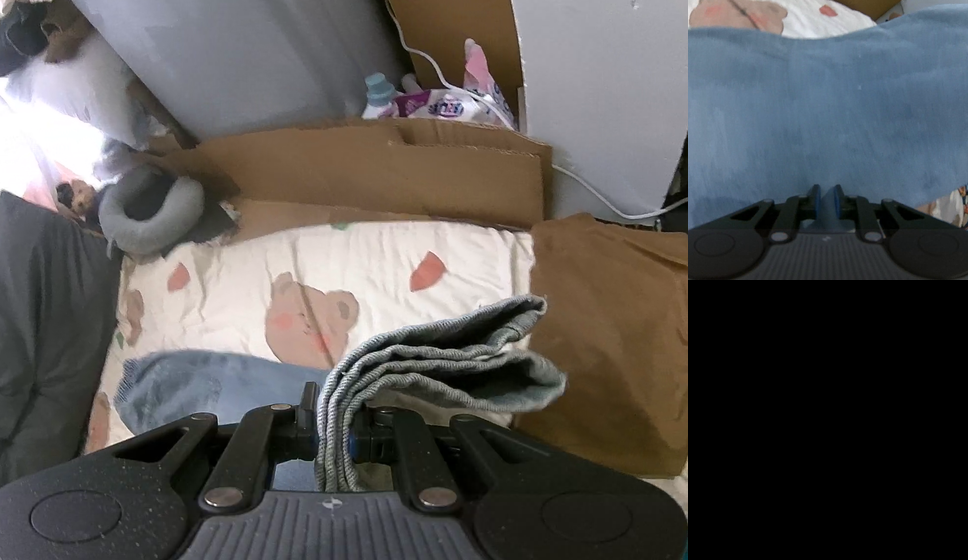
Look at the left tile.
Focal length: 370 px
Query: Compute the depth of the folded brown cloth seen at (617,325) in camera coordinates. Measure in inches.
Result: 13.9 inches.
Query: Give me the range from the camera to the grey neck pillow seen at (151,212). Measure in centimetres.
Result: 88.6 centimetres.
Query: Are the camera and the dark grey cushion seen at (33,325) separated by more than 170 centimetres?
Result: No.
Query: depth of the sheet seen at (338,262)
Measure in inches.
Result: 28.3 inches.
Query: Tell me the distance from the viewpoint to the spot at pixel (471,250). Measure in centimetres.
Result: 60.9 centimetres.
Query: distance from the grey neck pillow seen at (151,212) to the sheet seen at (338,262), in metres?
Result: 0.561 metres.
